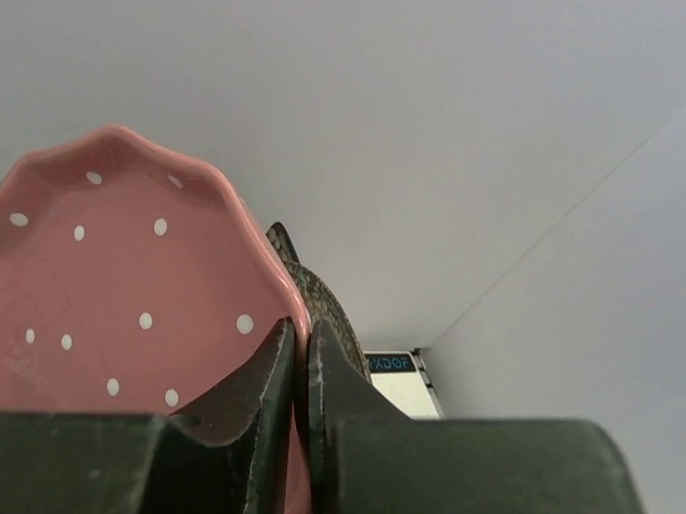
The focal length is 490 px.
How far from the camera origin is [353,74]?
0.39 m

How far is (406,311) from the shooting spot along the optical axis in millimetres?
694

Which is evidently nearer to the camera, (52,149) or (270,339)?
(270,339)

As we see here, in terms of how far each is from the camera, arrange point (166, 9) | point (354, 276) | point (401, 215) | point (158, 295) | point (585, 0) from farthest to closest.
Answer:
1. point (354, 276)
2. point (401, 215)
3. point (585, 0)
4. point (166, 9)
5. point (158, 295)

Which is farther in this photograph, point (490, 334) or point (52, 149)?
point (490, 334)

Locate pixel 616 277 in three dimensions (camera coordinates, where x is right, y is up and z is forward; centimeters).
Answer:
(31.6, -2.4, 57.5)

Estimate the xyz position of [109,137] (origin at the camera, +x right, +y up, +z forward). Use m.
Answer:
(-0.084, 0.043, 0.174)

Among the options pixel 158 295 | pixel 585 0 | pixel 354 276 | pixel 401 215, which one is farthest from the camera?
pixel 354 276

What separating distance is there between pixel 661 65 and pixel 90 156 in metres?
0.52

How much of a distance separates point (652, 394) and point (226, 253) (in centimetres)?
54.3

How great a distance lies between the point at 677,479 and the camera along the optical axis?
0.50m

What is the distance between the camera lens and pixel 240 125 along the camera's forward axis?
0.39 meters

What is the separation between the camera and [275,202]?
0.46 m

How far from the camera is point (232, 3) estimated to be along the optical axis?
322mm

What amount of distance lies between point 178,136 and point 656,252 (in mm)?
505

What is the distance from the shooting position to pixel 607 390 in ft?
1.86

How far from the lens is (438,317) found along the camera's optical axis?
0.73 meters

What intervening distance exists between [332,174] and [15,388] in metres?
0.32

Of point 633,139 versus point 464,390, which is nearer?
point 633,139

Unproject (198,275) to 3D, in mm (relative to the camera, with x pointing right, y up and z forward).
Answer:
(-50, -6, 168)

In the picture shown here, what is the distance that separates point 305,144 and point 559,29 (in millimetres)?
235

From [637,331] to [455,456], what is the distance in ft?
2.00

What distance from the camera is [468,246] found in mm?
619
